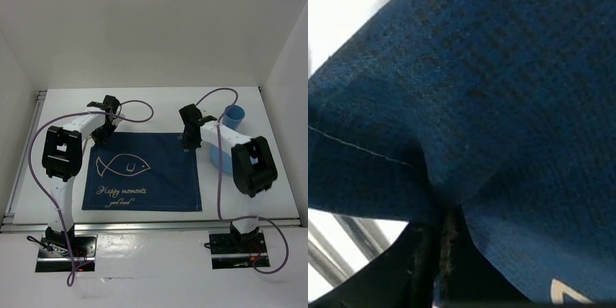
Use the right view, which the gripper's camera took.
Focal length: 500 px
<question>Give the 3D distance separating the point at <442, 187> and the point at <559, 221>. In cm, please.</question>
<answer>Around 3.4 cm, point to point.</answer>
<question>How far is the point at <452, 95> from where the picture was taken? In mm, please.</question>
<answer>116 mm.</answer>
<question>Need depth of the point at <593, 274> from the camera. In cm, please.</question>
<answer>It's 15.0 cm away.</answer>
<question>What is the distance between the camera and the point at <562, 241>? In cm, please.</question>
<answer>14.0 cm from the camera.</answer>
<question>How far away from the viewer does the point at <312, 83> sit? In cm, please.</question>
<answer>Looks like 12.1 cm.</answer>
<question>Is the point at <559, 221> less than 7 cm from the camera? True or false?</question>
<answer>False</answer>
